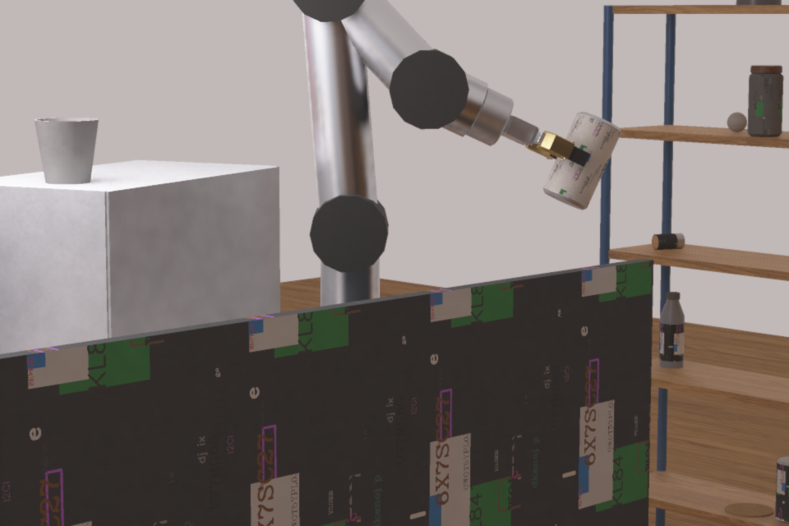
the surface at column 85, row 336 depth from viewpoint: 2.32 m
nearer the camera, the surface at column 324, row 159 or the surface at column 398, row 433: The surface at column 398, row 433
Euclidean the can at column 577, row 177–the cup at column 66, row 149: 0.68 m
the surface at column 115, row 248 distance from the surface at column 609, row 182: 1.73 m
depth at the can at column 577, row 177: 2.51 m
